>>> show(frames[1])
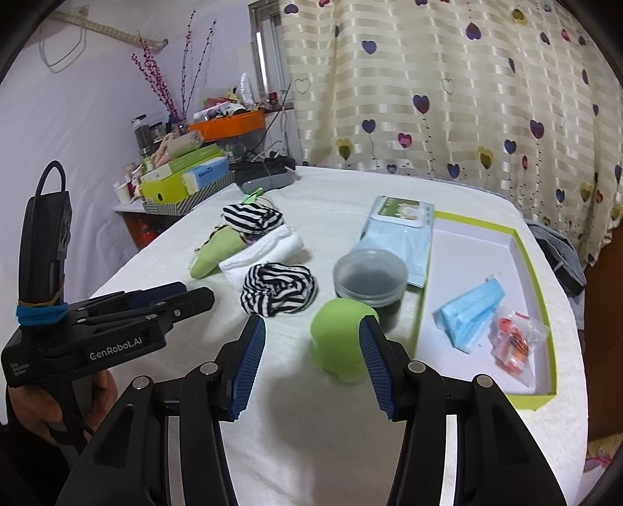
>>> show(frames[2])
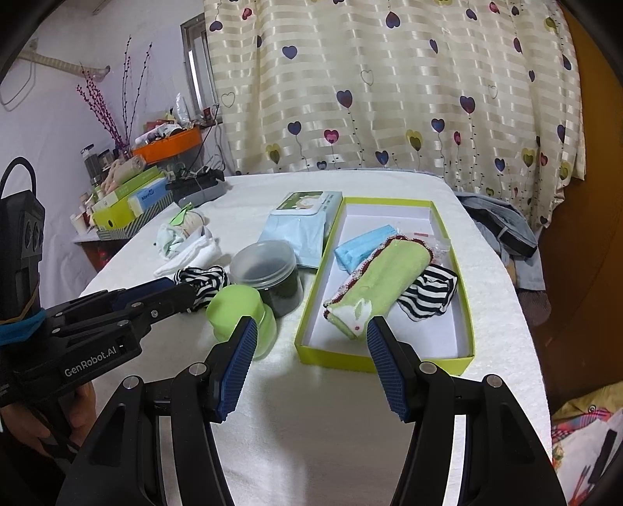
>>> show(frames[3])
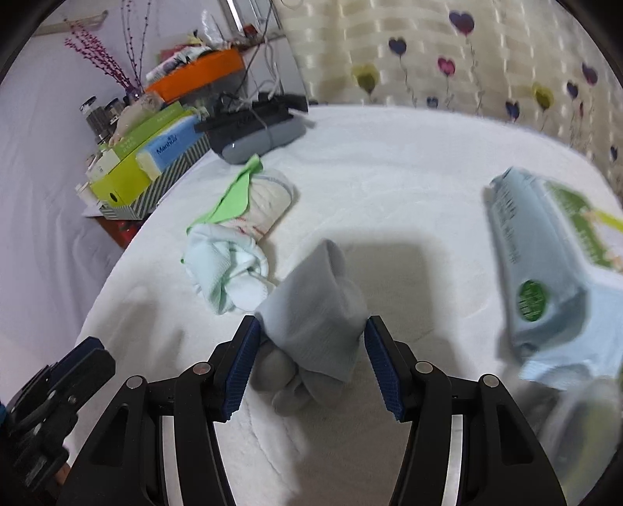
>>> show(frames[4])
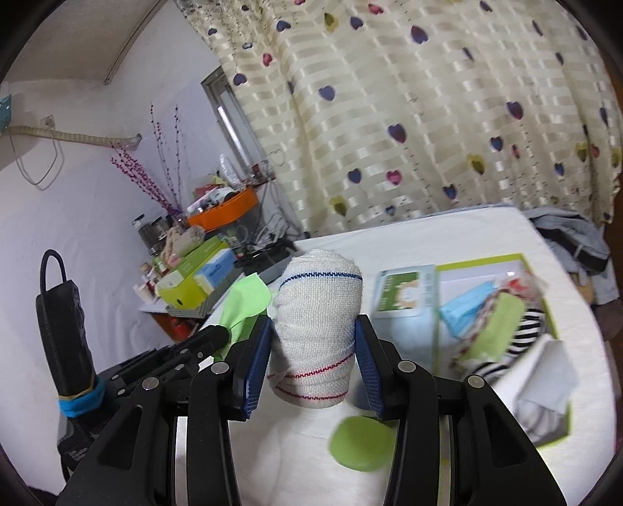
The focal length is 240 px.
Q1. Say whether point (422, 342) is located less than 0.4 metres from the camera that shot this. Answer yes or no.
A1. Yes

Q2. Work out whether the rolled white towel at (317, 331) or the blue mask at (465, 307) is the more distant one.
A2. The blue mask.

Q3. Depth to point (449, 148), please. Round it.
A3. Its depth is about 0.55 metres.

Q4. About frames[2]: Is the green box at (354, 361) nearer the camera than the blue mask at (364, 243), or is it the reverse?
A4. The green box is closest.

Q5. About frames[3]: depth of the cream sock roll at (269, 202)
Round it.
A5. 0.19 metres, roughly.

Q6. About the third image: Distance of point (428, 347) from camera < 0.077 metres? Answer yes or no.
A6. No

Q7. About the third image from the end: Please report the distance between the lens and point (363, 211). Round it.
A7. Maybe 0.39 metres.

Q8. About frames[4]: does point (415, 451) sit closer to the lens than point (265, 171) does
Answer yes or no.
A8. Yes

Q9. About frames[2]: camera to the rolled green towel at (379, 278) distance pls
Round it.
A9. That's 0.21 metres.

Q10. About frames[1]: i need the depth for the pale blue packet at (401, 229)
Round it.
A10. Close to 0.25 metres.

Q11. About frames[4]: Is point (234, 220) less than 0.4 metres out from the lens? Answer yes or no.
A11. No

